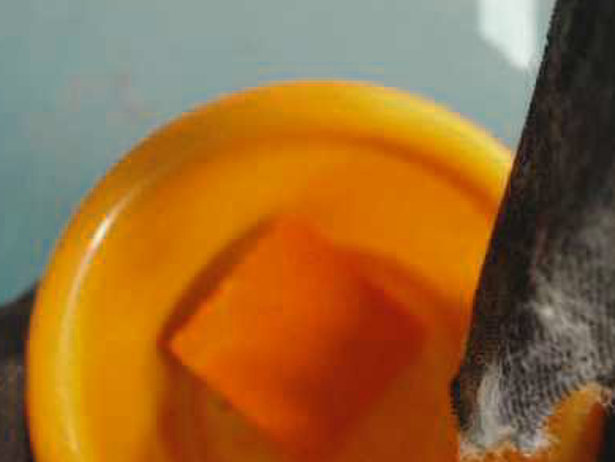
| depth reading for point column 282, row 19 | 21 centimetres |
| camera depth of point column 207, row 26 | 21 centimetres |
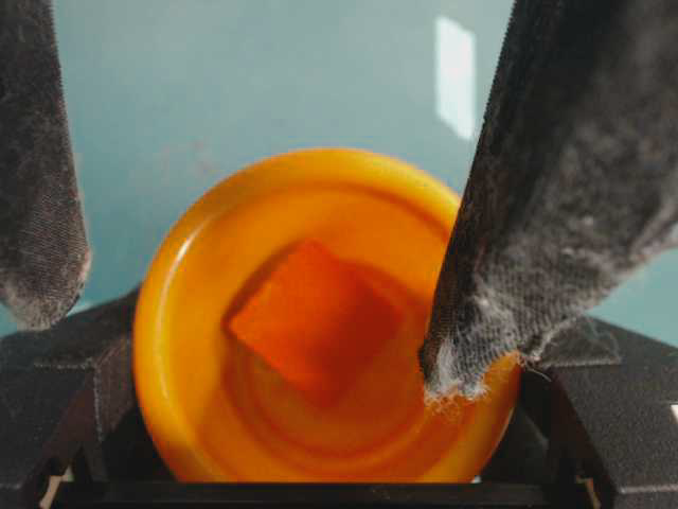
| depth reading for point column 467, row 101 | 22 centimetres |
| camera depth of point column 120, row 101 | 20 centimetres |
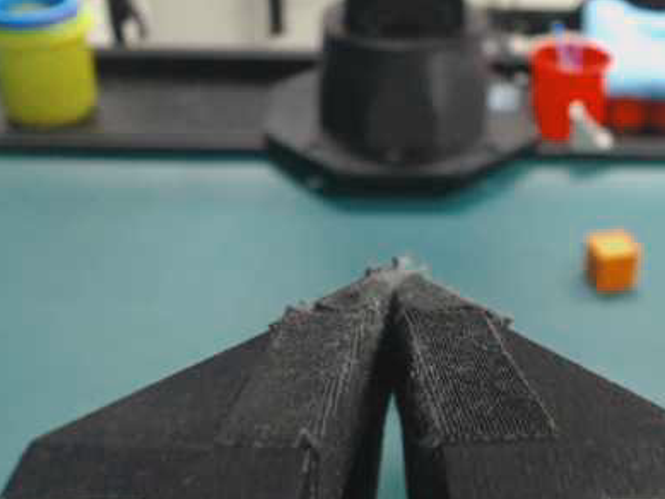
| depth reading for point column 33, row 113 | 57 centimetres |
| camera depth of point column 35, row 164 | 54 centimetres |
